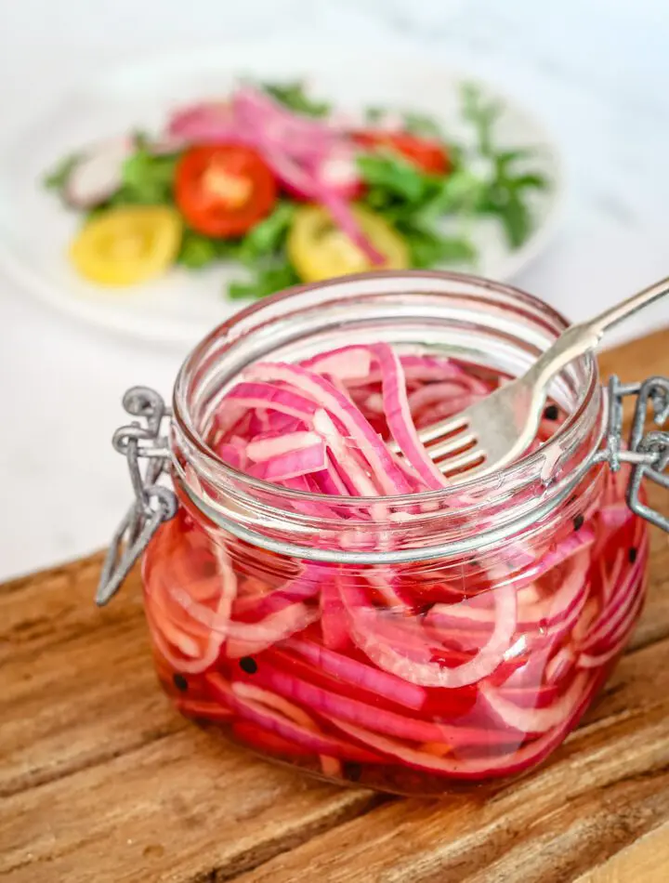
Q1. Depth order question: does the yellow tomato slice at pixel (336, 246) come after the glass jar body going away from the camera?
A1. yes

Q2. what is distance of the metal wire clasp at pixel (142, 483) to the camera
Use cm. Just the number.
A2. 32.6

Q3. Give an estimate of the distance between the yellow tomato slice at pixel (336, 246) and the salad on plate at pixel (295, 191). Use cm. Just the number.
A3. 3.6

Q4. How far is the red tomato slice at pixel (224, 189) from where the picture was taken? Use cm. Just the number.
A4. 52.2

Q5. Estimate depth: the radish slice at pixel (98, 174). Use cm. Just the number.
A5. 54.2

Q6. How far back is the spot at (109, 272) relative to the spot at (465, 705), as seen by the camera? Use cm. Just the number.
A6. 19.0

Q7. Please verify whether the lens is less than 73 centimetres from the salad on plate.
A7. yes

Q8. Compared with the spot at (104, 185), is the spot at (45, 688) farther from the camera?
A8. no

